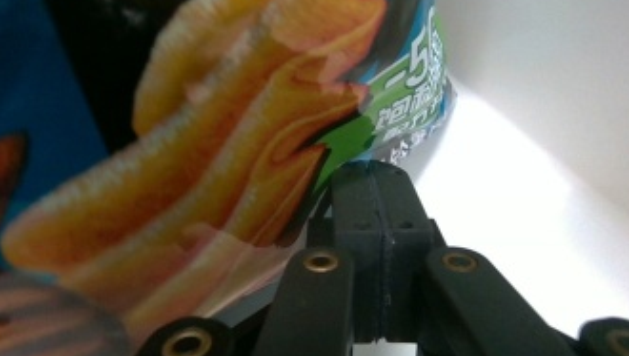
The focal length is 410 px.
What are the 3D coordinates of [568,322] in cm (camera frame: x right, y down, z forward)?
(7.6, 4.3, 12.1)

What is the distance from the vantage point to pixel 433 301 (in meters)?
0.07

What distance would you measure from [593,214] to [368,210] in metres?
0.09

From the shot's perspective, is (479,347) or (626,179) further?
(626,179)

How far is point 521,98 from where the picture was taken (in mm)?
132

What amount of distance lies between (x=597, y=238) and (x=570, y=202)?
0.01 meters

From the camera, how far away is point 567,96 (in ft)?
0.39

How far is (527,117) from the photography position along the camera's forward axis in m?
0.13

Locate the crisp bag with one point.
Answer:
[237, 113]

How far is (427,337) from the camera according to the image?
76 mm

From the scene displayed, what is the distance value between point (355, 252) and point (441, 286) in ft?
0.06

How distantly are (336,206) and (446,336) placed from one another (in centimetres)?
3.5

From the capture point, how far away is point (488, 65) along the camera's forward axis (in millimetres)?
133

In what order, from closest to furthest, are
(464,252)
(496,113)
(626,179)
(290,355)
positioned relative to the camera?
(290,355)
(464,252)
(626,179)
(496,113)

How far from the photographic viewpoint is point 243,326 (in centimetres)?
7.0

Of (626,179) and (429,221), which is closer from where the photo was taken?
(429,221)

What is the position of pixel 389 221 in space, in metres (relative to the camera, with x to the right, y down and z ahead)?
(0.015, 0.009, 0.084)

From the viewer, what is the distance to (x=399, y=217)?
8.5 cm
